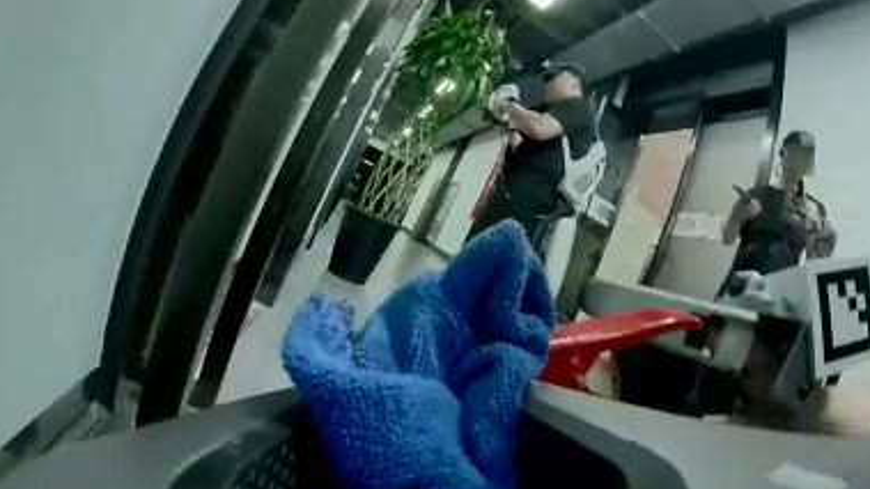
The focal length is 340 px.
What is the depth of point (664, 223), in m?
2.902
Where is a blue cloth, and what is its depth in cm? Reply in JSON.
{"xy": [416, 402], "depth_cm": 8.0}
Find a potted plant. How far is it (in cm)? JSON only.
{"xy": [453, 63], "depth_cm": 179.5}
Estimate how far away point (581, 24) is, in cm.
342.0
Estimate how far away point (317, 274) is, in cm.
188.6
